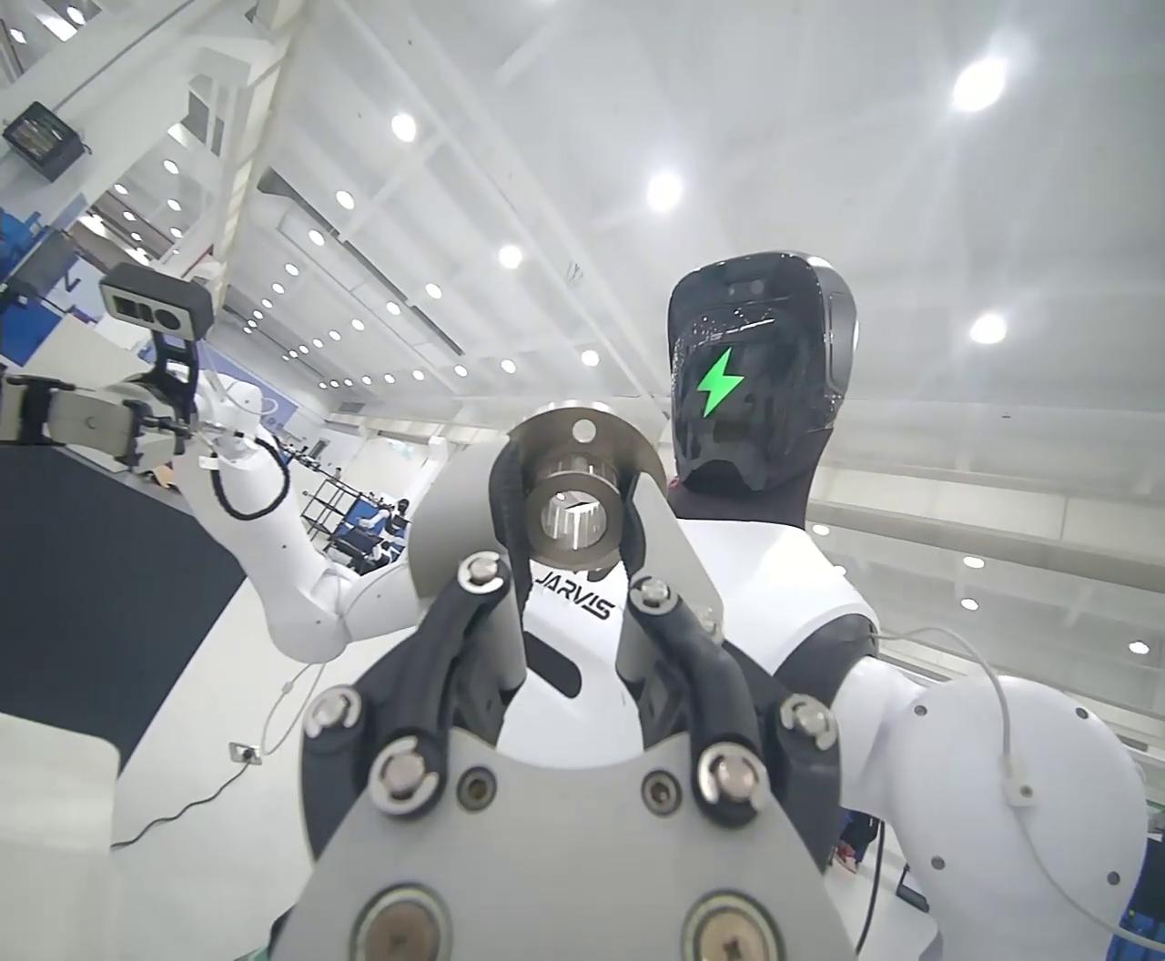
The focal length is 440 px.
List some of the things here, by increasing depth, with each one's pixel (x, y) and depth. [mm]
white humanoid robot: [616, 719]; 251 mm
round ceiling light: [981, 83]; 2640 mm
round ceiling light: [988, 328]; 3961 mm
round ceiling light: [663, 193]; 4216 mm
round ceiling light: [404, 126]; 4549 mm
round ceiling light: [510, 256]; 5569 mm

